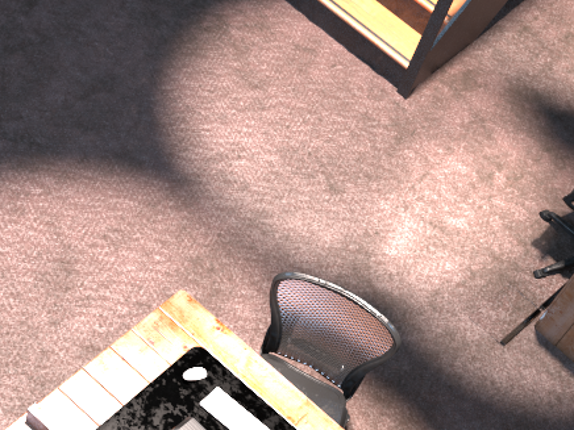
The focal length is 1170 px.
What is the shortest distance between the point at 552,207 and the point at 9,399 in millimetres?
3339

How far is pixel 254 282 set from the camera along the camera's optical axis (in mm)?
5984

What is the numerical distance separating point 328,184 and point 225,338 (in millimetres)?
1867

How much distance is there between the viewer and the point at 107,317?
222 inches

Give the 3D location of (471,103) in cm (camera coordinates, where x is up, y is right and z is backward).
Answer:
(68, 113, -722)

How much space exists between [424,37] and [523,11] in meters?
1.41

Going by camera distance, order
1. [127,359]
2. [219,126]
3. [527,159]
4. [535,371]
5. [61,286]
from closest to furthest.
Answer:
[127,359] → [61,286] → [535,371] → [219,126] → [527,159]

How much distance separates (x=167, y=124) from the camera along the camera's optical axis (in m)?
6.51

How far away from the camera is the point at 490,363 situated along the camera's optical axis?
19.8ft

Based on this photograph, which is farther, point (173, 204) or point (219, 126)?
point (219, 126)

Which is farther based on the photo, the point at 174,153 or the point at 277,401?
the point at 174,153

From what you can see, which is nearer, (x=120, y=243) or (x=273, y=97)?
(x=120, y=243)

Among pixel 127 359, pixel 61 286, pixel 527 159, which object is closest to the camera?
pixel 127 359

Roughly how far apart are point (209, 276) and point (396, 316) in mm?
999

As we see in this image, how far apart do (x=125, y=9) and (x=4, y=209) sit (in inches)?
65.7

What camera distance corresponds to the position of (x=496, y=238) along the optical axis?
6.58 metres

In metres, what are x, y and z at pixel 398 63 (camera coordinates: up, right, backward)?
(0.89, 0.66, -7.04)

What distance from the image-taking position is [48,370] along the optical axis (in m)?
5.39

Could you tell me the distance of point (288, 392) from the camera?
188 inches

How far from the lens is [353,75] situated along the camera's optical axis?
7105 mm

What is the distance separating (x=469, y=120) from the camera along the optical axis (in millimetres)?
7117

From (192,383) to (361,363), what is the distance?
74 cm

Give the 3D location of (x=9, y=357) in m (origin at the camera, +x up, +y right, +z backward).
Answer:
(-0.66, -1.29, -5.38)
